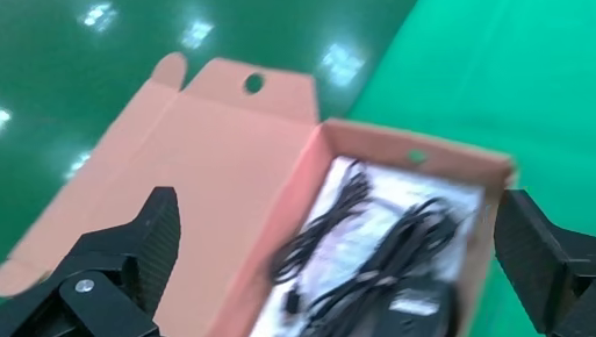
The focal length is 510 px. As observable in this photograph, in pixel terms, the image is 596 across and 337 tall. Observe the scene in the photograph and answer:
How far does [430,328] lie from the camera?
0.356m

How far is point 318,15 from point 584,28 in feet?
0.927

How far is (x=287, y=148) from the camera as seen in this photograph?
45.8cm

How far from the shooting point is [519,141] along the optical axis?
44.1 cm

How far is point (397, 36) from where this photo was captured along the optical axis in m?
0.551

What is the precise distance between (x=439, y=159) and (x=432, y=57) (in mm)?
140

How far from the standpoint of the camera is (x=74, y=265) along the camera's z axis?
0.116 m

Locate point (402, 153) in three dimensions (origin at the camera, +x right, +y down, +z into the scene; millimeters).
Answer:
(94, -13, 451)

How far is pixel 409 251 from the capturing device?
1.326 feet

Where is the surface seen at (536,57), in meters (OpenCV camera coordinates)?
(0.231, -0.108, 0.485)

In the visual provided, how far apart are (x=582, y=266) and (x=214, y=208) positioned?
0.360m

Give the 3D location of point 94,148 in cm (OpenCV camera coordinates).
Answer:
(-22.2, -2.2, 55.6)

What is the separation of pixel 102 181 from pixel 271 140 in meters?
0.178

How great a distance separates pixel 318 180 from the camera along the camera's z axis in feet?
1.558

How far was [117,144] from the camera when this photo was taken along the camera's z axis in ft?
1.736

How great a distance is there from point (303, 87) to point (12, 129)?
379 millimetres

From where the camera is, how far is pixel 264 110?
490 mm

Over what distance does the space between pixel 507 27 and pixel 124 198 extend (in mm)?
419

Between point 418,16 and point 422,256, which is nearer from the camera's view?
point 422,256
